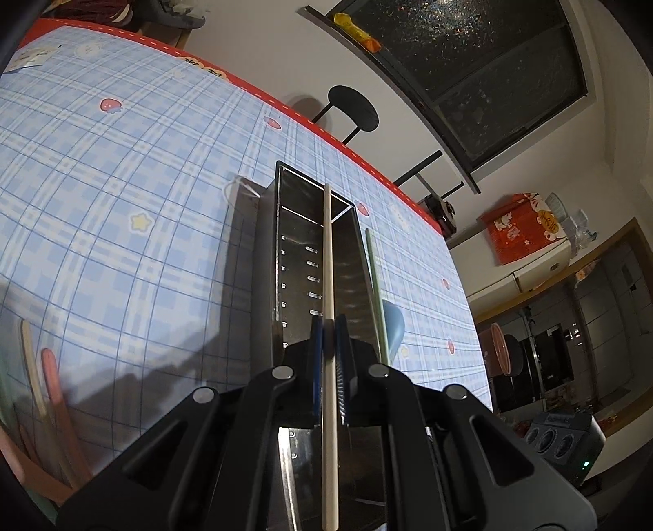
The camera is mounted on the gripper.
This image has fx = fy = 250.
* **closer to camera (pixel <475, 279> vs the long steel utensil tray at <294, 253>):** the long steel utensil tray at <294, 253>
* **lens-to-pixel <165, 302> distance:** 12.7 centimetres
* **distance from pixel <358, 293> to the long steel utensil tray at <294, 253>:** 6.6 centimetres
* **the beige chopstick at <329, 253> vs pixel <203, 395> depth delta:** 9.7 centimetres
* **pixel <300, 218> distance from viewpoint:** 25.2 centimetres
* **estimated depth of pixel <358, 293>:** 21.1 centimetres
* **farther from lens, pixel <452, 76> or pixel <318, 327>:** pixel <452, 76>
